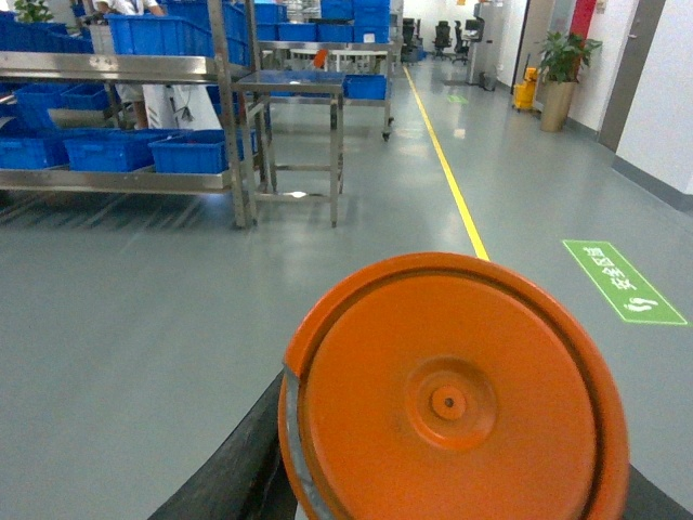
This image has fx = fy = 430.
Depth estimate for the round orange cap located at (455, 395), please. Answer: Approximately 6.7 centimeters.
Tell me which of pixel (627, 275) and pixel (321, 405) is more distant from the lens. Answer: Pixel (627, 275) is the more distant one.
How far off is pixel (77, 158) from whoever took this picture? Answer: Maybe 222.8 centimeters.
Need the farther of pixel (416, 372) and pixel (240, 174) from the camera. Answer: Pixel (240, 174) is farther.
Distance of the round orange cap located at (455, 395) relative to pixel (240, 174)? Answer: They're about 242.1 centimeters apart.
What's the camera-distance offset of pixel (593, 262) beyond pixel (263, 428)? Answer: Around 215.8 centimeters deeper.
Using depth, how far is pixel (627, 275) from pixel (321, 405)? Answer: My estimate is 245.3 centimeters.
